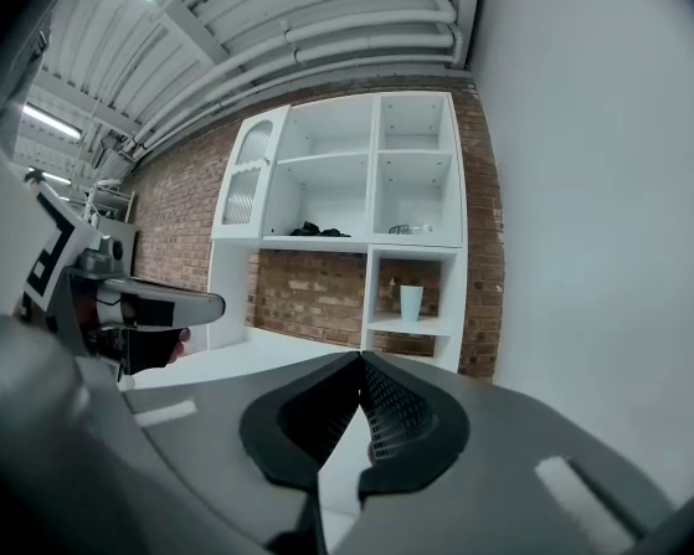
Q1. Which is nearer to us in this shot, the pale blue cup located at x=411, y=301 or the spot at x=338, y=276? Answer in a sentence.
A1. Between the pale blue cup located at x=411, y=301 and the spot at x=338, y=276, the one more in the foreground is the pale blue cup located at x=411, y=301.

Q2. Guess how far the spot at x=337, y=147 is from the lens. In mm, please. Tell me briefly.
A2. The camera depth at the spot at x=337, y=147 is 850mm.

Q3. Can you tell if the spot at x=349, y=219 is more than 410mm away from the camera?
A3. yep

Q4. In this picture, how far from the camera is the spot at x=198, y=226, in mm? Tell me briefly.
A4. Measured from the camera, the spot at x=198, y=226 is 1224mm away.

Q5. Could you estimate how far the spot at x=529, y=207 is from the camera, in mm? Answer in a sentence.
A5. Relative to the camera, the spot at x=529, y=207 sits at a depth of 516mm.

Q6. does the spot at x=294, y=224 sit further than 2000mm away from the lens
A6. nope

